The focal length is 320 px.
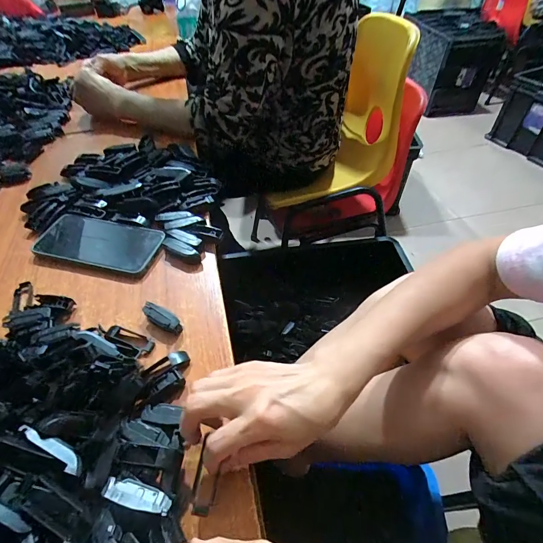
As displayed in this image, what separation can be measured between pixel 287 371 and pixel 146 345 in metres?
0.161

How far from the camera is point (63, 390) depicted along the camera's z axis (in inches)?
10.65

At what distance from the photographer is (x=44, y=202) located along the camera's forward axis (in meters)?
0.487

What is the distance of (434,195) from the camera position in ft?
4.396

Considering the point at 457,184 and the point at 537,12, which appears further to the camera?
the point at 537,12

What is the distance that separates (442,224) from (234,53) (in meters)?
1.093

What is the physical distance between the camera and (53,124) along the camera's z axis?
0.654m

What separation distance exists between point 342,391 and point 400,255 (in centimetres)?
63.8

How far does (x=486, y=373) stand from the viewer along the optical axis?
0.265 metres

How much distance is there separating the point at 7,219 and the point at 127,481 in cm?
44.2

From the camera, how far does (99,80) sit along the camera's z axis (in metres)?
0.627

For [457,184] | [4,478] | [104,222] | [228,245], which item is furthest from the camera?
[457,184]

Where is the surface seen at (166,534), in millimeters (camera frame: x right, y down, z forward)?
(-70, 174, 214)

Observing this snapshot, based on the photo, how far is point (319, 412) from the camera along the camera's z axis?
0.241 m

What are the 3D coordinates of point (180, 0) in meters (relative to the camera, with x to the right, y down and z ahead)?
(-0.368, -1.094, 1.305)

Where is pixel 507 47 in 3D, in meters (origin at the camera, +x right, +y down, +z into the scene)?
(1.400, -1.331, 1.919)

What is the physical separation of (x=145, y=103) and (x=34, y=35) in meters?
0.731

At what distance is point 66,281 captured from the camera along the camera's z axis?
0.405 meters

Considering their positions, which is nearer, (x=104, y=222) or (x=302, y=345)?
(x=104, y=222)

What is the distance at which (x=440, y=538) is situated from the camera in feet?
1.786

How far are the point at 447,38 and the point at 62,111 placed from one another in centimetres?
200.9

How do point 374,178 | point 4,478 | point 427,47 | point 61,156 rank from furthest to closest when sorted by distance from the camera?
point 427,47 > point 374,178 > point 61,156 > point 4,478

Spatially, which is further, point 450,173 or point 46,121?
point 450,173
